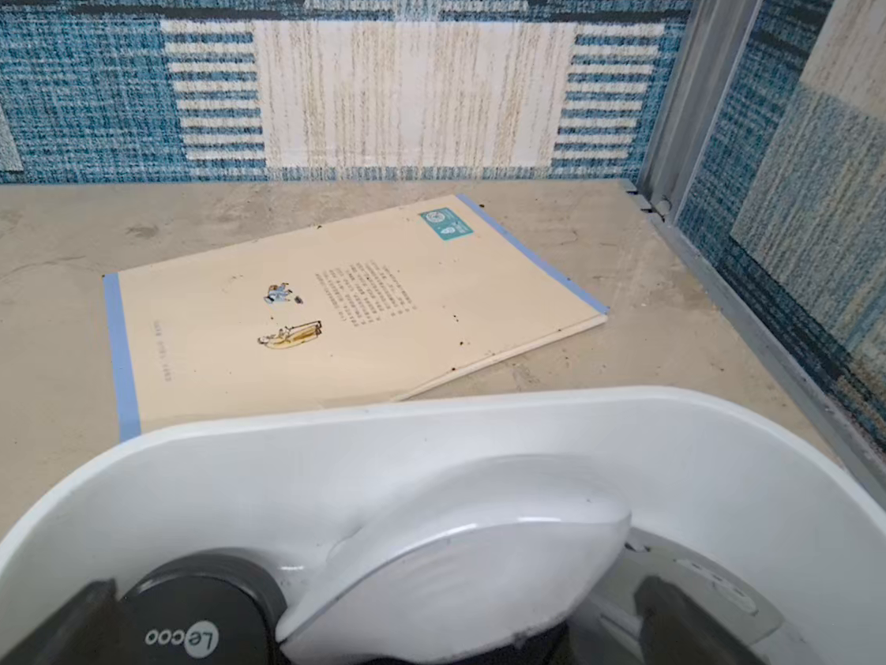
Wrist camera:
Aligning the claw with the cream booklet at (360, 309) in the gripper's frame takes 0.6 inches left and 2.1 inches down.
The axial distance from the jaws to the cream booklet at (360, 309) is 8.8 inches.
